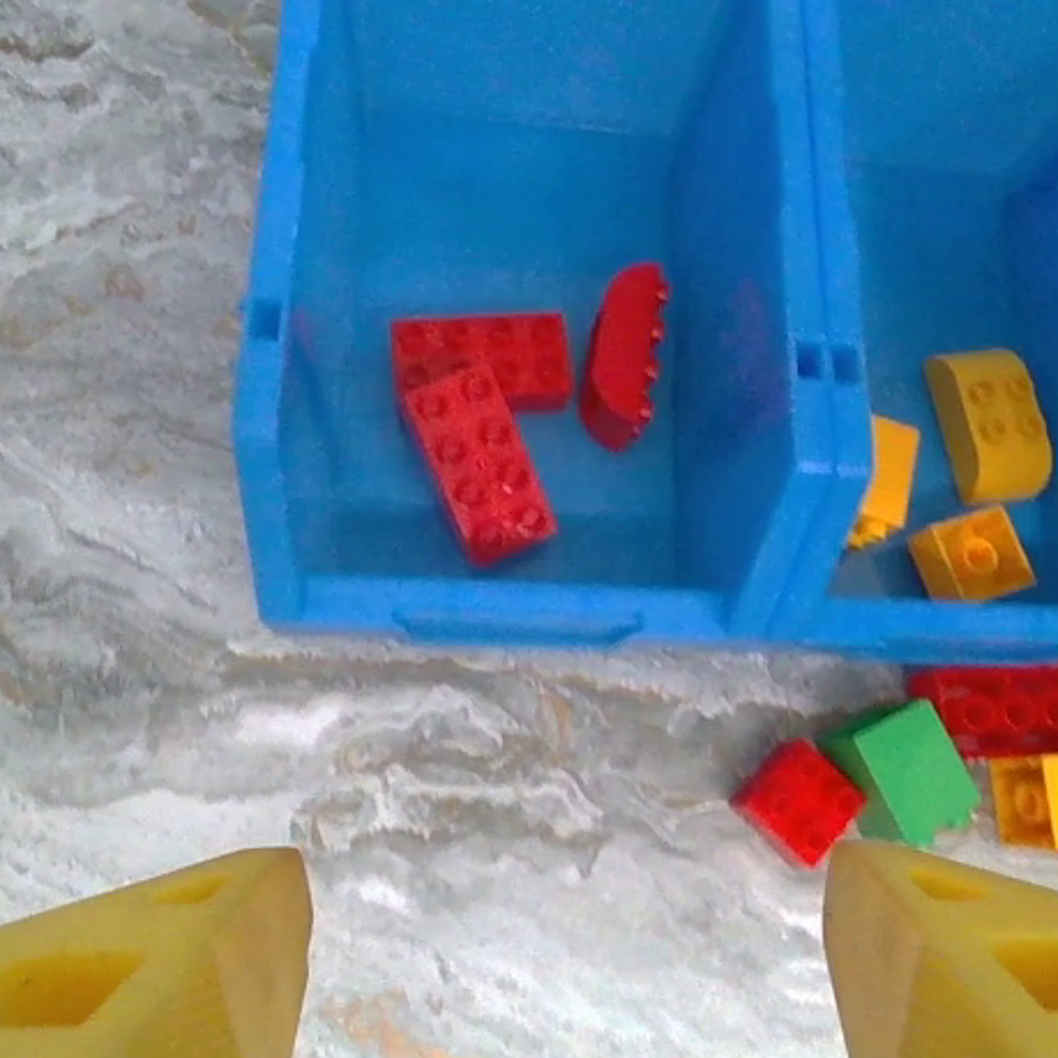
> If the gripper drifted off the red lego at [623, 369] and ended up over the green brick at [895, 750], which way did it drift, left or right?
Right.
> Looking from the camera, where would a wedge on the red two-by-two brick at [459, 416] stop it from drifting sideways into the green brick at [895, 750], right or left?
Right.
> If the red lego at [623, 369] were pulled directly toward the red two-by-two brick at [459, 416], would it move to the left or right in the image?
Left.
